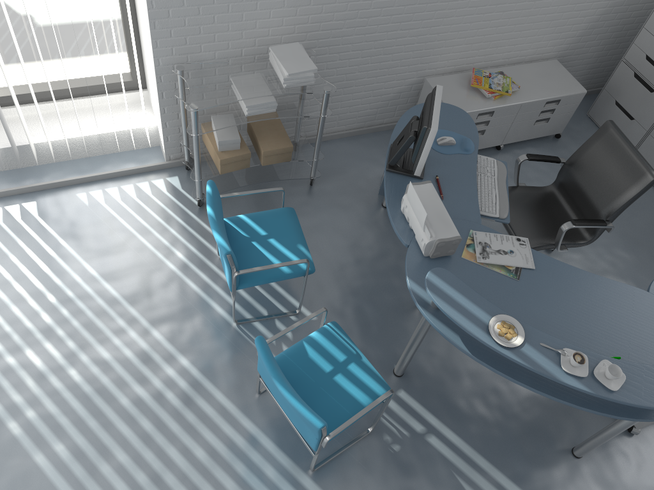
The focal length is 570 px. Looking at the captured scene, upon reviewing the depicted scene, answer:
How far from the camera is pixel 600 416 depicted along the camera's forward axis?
3253mm

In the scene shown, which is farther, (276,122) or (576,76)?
(576,76)

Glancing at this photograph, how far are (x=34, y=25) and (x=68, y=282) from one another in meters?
1.59

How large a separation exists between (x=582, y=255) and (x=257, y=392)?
2482mm

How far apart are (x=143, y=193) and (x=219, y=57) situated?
103 centimetres

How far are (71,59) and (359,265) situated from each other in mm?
2324

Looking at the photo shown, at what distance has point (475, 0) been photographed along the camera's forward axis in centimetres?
384

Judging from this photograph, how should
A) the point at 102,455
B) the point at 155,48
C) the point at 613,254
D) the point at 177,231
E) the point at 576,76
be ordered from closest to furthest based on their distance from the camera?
the point at 102,455
the point at 155,48
the point at 177,231
the point at 613,254
the point at 576,76

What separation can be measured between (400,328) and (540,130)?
2.22 m

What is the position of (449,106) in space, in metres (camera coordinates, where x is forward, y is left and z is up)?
(3.56, -0.77, 0.87)

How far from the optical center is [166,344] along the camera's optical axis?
3.16 metres

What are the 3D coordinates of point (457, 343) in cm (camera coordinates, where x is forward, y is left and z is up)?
(254, -58, -44)

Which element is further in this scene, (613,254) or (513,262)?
(613,254)

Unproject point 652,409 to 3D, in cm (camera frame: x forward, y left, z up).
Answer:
(233, -134, -68)

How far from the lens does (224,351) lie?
10.4 feet

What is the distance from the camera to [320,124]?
356 cm

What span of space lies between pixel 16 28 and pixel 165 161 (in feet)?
3.84

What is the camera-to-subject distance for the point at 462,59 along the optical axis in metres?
4.24

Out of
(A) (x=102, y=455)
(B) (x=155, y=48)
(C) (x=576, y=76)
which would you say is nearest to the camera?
(A) (x=102, y=455)

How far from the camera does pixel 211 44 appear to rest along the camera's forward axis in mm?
3342

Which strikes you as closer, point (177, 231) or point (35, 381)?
point (35, 381)

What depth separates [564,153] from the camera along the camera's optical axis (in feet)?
15.2

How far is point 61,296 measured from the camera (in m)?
3.24
